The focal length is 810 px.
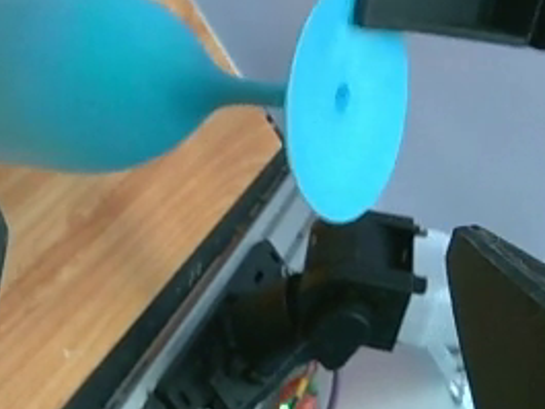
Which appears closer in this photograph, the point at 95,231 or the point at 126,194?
the point at 95,231

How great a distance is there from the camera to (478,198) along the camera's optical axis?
2.711ft

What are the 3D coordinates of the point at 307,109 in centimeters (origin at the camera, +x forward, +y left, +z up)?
(23.0, -1.0, 2.7)

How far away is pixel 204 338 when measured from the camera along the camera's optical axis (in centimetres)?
56.4

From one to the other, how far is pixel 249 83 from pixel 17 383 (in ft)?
0.823

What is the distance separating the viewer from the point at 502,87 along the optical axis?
2.508ft

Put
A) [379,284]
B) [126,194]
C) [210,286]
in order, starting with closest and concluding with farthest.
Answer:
[379,284] < [126,194] < [210,286]

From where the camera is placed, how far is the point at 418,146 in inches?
32.27

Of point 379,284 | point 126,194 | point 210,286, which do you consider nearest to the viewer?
point 379,284

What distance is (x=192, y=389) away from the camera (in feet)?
1.753

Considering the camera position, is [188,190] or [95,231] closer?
[95,231]

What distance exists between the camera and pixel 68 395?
459mm

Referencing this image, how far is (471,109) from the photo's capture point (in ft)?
2.573

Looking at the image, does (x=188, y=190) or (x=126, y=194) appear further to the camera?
(x=188, y=190)

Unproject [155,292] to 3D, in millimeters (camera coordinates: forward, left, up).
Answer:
(551, 80, -59)

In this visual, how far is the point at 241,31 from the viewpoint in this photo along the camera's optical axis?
2.701ft

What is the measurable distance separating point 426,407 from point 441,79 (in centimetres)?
32.0

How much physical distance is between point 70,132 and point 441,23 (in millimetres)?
131

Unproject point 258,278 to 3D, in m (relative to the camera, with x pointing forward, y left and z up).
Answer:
(0.647, 0.012, -0.058)

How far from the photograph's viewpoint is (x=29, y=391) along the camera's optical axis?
17.20 inches

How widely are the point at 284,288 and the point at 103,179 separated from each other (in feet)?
0.475

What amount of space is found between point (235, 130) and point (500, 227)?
0.300 meters

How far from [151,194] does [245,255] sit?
10.5 centimetres
